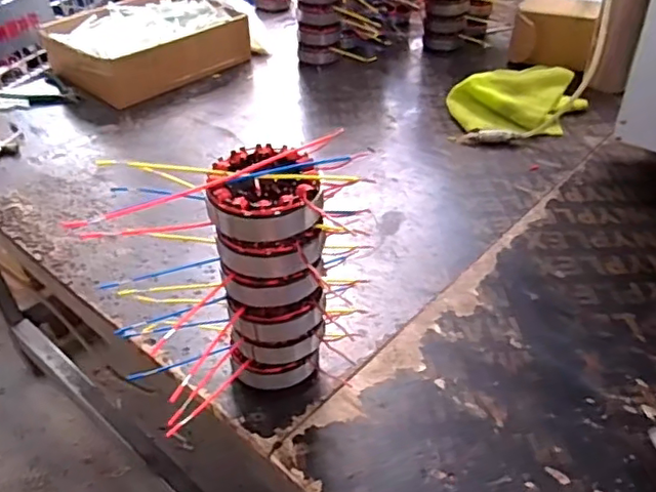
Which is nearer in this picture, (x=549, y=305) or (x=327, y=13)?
(x=549, y=305)

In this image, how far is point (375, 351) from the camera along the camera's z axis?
0.606m

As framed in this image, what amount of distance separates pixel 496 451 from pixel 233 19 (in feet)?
3.022

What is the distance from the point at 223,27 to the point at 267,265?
794 mm

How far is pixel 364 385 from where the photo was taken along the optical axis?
1.870ft

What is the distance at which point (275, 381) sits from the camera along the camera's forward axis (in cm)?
55.7

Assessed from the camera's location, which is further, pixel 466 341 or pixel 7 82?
pixel 7 82

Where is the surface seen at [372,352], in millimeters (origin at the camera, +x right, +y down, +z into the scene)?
(45, 107, 604)

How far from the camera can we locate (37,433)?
3.909 feet

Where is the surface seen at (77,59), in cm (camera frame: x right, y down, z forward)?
(-42.7, -31.7, 102.0)

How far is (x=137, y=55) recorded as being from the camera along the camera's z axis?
0.993 metres

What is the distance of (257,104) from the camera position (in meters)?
1.121

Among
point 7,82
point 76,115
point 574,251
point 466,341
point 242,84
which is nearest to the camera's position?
point 466,341

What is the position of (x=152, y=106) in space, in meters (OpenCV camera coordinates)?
(-0.305, -0.243, 1.040)

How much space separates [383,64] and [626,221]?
57.6 cm

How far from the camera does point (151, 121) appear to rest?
39.42 inches

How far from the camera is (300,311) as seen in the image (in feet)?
1.660

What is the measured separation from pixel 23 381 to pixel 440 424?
1.076 meters

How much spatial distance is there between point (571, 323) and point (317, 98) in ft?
2.028

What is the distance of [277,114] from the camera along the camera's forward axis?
1.101 metres

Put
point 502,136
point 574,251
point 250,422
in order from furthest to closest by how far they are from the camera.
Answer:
point 502,136
point 574,251
point 250,422

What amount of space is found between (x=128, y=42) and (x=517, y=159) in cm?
70.1

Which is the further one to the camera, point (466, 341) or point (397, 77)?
point (397, 77)
